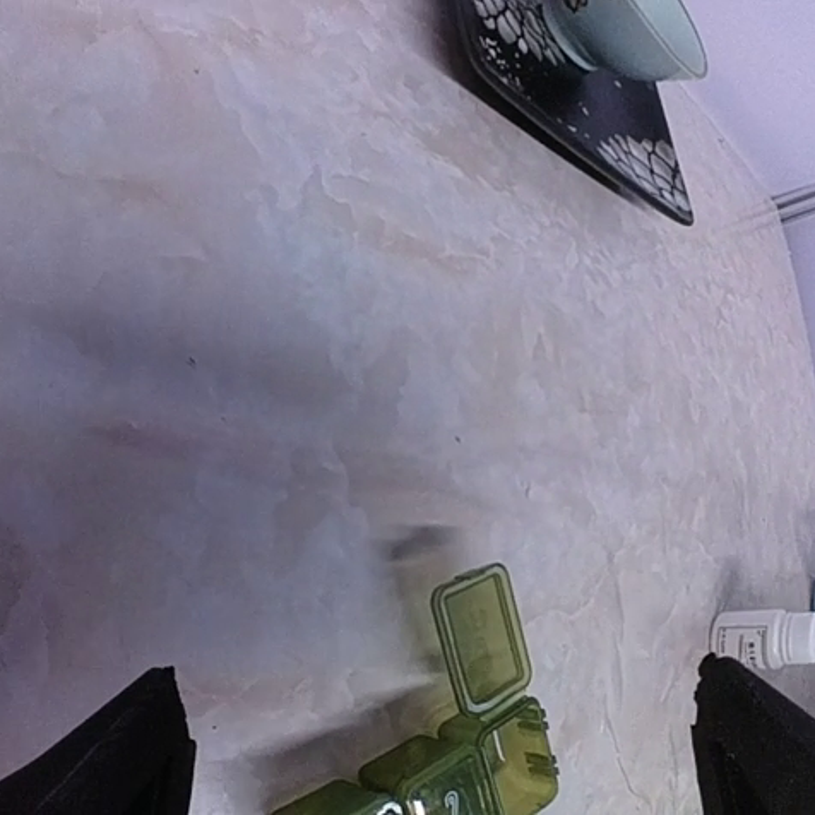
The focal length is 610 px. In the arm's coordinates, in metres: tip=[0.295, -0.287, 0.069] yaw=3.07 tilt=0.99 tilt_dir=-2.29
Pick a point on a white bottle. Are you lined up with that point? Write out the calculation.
White bottle: at (764, 639)
Spot straight below the gripper: (271, 662)
Gap right in the image ~ 0.262 m
Gap up in the image ~ -0.026 m (measured parallel to the ground, though from here the point appears above the landing spot)
Image right, in the arm's axes = (cos(yaw), sin(yaw)) = (cos(3.07), sin(3.07)) = (-0.997, 0.072)
Image up, in the arm's axes = (-sin(yaw), cos(yaw)) = (-0.072, -0.997)
Move = gap right * image right + gap up * image up = 0.262 * (-0.997, 0.072) + (-0.026) * (-0.072, -0.997) = (-0.259, 0.045) m
Goal = tip + move = (0.295, -0.287) + (-0.259, 0.045) = (0.036, -0.242) m
Distance to move = sqrt((-0.259)**2 + 0.045**2) = 0.263 m
Lined up (within 0.02 m)? 0.263 >= 0.02, so no
